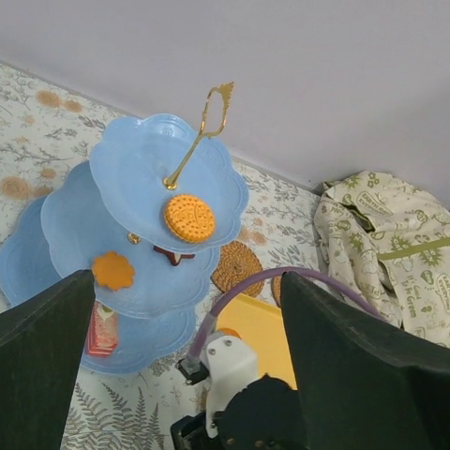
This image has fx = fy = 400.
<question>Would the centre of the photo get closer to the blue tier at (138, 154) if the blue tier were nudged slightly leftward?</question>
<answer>no</answer>
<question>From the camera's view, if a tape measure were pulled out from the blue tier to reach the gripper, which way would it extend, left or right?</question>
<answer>right</answer>
